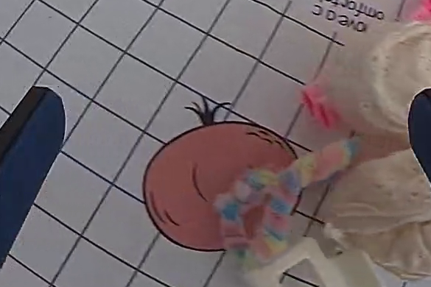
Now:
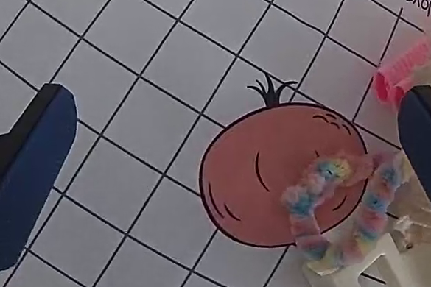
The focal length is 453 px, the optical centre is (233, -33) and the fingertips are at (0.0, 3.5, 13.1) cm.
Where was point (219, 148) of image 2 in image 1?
[160, 161]
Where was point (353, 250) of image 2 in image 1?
[264, 251]
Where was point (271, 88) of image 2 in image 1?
[207, 109]
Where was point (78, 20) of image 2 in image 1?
[42, 55]
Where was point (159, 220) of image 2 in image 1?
[108, 224]
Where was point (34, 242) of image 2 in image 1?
[13, 244]
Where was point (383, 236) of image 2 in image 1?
[303, 240]
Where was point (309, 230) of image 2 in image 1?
[235, 234]
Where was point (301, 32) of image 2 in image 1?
[235, 58]
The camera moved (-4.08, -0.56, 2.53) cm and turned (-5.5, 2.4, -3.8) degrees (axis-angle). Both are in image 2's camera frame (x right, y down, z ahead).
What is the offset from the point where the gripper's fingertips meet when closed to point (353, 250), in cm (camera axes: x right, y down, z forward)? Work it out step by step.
Same point in image 1: (264, 251)
Lens distortion: too large to triangulate
Depth: about 12.4 cm
Right of the camera: about 3.9 cm
Down from the camera: about 9.3 cm
From the fingertips = (right, down, depth) - fingertips = (3.9, 9.3, 12.4) - (0.0, 3.5, 13.1) = (3.9, 5.8, -0.7) cm
If I closed now, would that point be between the fingertips? no
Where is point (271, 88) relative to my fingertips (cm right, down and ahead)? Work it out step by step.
Same point in image 1: (207, 109)
Lens distortion: small
Corrected for the turn = (207, 109) rotated by (5.5, -2.4, 3.8) degrees = (181, 60)
Disparity in x = 181 - 271 = -90 px
Pixels from centre = 181 - 233 = -52 px
Depth = (focal length * move right - pixels from centre * move ahead) / disparity = (453 * (-4.08) - (-52) * 2.53) / (-90) = (-1848.24 - (-131.56)) / (-90) = -1716.68 / (-90) = 19.1 cm
Right of the camera = (x - centre x) * depth / focal length = (271 - 233) * 19.1 / 453 = 1.6 cm
Down from the camera = (y - centre y) * depth / focal length = (88 - (-33)) * 19.1 / 453 = 5.1 cm
From the fingertips = (right, down, depth) - fingertips = (1.6, 5.1, 19.1) - (0.0, 3.5, 13.1) = (1.6, 1.6, 6.0) cm
If I closed now, would that point be between the fingertips? no
